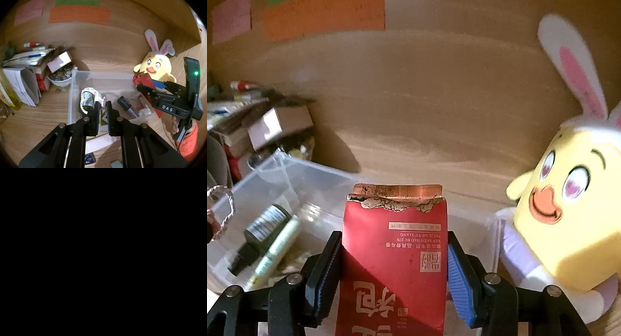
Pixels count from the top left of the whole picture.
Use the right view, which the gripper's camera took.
Of the spot at <527, 217> and the spot at <408, 178>, the more distant from the viewpoint is the spot at <408, 178>.
Seen from the camera, of the spot at <226, 197> and the spot at <277, 197> the further one is the spot at <277, 197>.
From where the picture was taken, the spot at <261, 310> is about 5 cm away.
When the spot at <401, 97> and the spot at <395, 200> are compared by camera distance, the farther is the spot at <401, 97>.
The segment joining the spot at <527, 217> and the spot at <226, 197> has a length of 29 cm.
